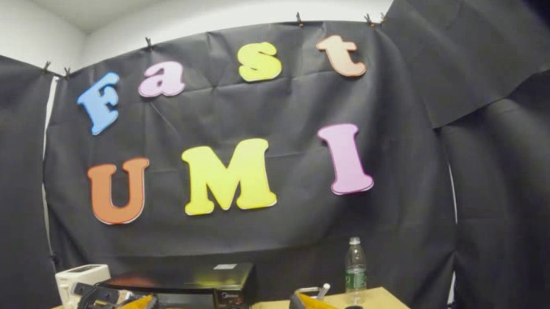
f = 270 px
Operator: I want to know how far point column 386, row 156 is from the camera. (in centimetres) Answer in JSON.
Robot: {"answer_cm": 100.7}
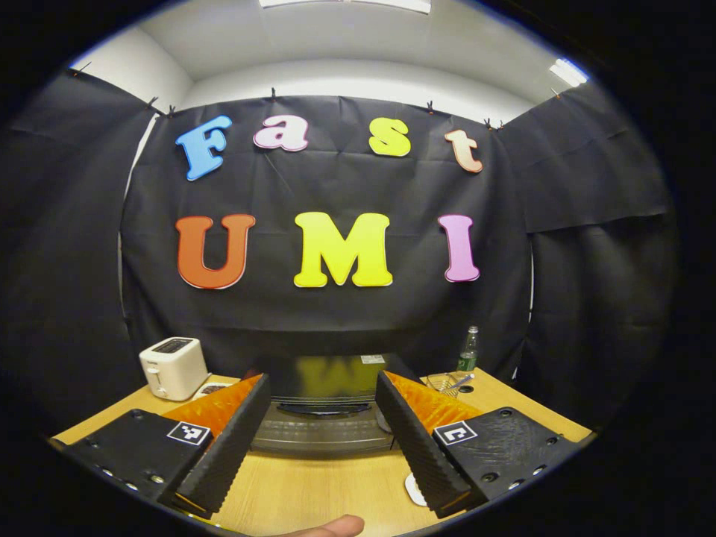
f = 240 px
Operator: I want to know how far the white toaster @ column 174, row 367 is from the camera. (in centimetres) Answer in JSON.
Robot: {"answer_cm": 43.9}
